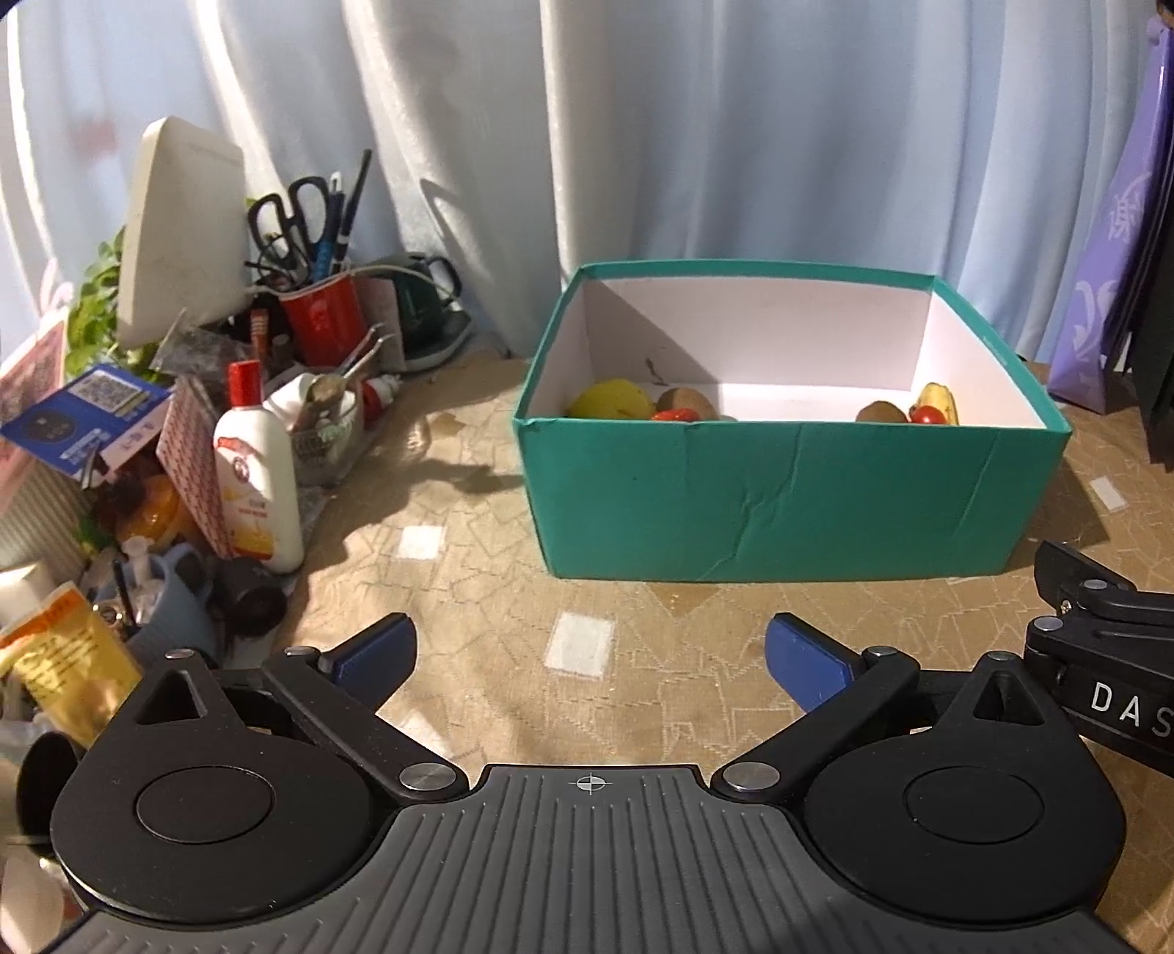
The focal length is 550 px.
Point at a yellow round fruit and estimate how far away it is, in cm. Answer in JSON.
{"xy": [617, 398], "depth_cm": 33.9}
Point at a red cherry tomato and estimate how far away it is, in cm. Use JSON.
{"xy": [927, 409], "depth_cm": 31.1}
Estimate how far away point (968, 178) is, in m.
0.424
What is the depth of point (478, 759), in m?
0.234
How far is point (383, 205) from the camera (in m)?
0.544
